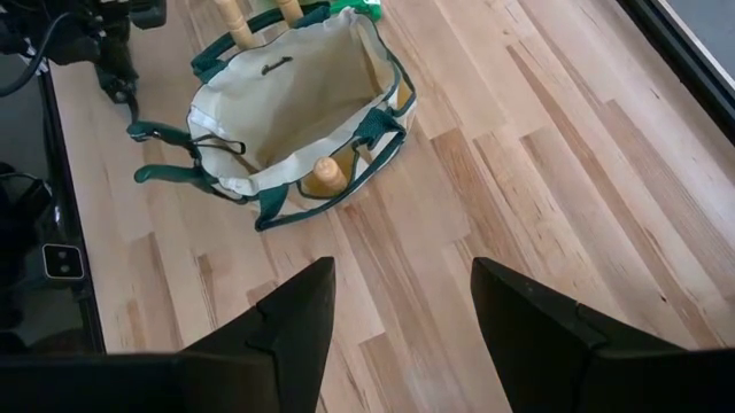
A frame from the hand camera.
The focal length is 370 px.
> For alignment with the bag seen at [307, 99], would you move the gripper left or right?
Left.
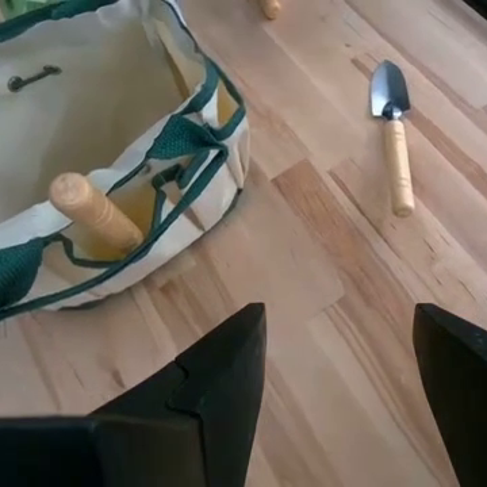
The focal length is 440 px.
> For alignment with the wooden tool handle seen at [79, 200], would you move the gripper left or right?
Left.
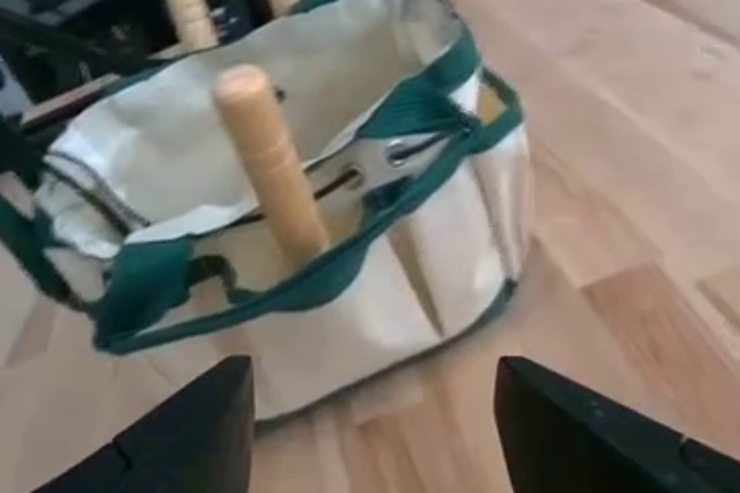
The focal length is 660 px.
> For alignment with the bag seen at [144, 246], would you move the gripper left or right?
Left.
